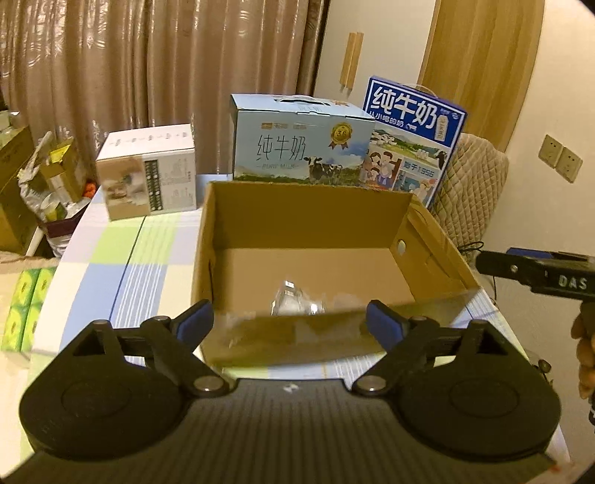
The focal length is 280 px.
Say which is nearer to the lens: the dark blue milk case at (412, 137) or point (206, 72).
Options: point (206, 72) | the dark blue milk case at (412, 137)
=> the dark blue milk case at (412, 137)
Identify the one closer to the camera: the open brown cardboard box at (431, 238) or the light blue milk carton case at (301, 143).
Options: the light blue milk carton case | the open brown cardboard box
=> the open brown cardboard box
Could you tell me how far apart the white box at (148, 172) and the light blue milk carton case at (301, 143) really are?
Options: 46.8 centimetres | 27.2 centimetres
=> 27.2 centimetres
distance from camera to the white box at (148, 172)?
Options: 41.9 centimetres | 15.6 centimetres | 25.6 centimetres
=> 41.9 centimetres
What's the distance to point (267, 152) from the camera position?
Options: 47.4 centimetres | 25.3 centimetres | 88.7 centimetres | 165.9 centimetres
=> 47.4 centimetres
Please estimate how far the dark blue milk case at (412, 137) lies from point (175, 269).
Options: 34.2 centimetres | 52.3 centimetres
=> 52.3 centimetres
